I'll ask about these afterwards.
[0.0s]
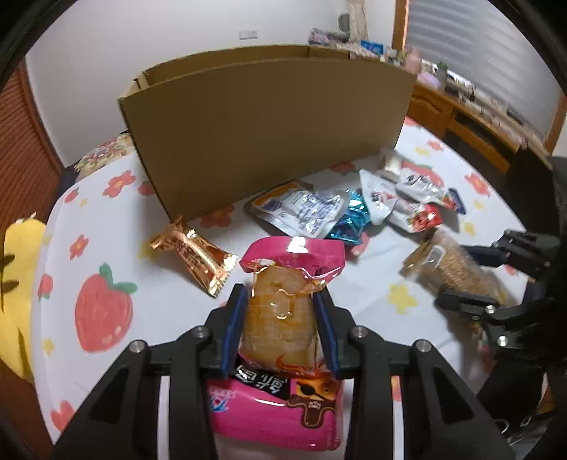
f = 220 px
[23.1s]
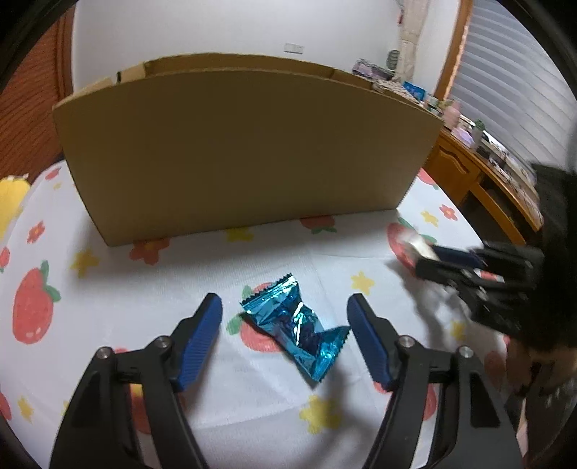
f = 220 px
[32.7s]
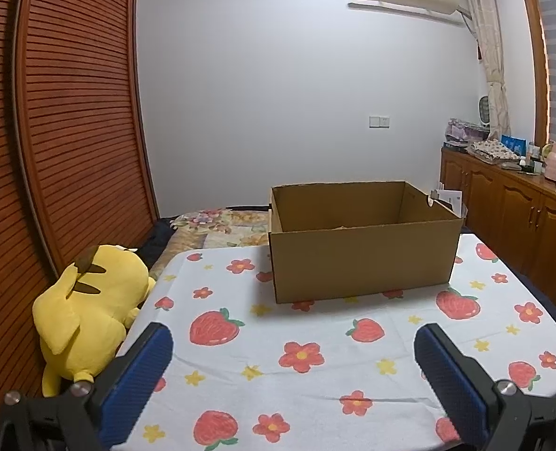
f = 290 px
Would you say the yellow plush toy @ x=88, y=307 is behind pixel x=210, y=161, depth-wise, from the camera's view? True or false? false
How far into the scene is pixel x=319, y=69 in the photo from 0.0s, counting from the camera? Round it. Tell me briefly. Looks like 13cm.
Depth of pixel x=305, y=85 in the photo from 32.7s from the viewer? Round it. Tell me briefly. I'd estimate 198cm.
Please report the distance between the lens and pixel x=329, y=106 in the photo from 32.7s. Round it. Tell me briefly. 205cm, roughly.
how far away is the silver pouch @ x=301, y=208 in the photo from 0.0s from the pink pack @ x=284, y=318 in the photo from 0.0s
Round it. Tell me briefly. roughly 10cm
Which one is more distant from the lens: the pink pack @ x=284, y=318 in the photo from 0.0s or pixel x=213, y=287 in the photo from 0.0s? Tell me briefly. Pixel x=213, y=287 in the photo from 0.0s is further.
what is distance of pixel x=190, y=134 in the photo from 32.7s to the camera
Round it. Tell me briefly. Roughly 213cm.
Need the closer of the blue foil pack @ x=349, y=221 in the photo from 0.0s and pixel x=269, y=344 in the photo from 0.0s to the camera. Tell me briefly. Going with pixel x=269, y=344 in the photo from 0.0s.
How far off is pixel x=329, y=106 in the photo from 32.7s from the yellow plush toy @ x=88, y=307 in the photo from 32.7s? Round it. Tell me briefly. Best guess: 202cm.
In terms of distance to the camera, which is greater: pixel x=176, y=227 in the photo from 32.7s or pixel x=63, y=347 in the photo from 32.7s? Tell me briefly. Pixel x=176, y=227 in the photo from 32.7s is further.
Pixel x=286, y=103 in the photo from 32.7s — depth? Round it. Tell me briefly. 204cm, roughly.
